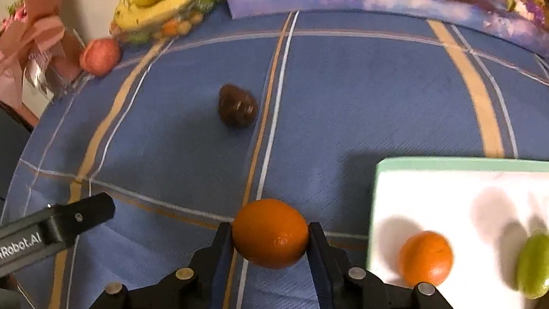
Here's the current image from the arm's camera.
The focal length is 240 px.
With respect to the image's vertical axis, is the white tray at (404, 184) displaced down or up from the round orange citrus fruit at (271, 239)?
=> up
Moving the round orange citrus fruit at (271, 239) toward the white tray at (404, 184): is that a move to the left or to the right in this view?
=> right
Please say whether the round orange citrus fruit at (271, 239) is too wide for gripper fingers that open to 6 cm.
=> no
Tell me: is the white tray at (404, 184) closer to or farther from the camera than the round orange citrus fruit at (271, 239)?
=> farther
